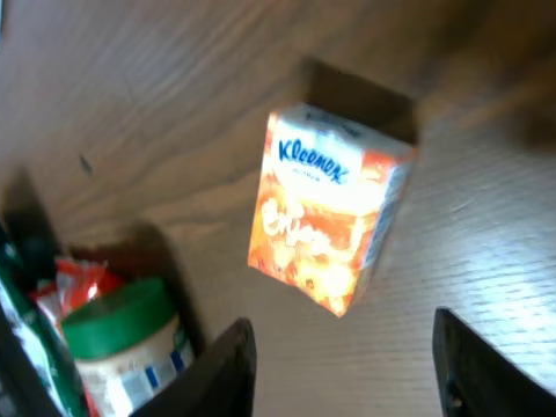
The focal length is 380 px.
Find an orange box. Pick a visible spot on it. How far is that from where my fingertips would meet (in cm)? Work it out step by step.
Where the fingertips would meet: pixel (334, 345), depth ≈ 9.5 cm
Orange box: pixel (336, 166), depth ≈ 12.7 cm
Ahead = object depth − fingertip depth = 12.7 − 9.5 = 3.2 cm
Right of the fingertips ≈ 0.1 cm
Down from the fingertips ≈ -4.9 cm
Distance = √(ahead² + right² + down²) = √(3.2² + 0.1² + (-4.9)²) = 5.9 cm
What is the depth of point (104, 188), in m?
0.277
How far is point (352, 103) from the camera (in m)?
0.150
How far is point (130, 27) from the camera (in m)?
0.205
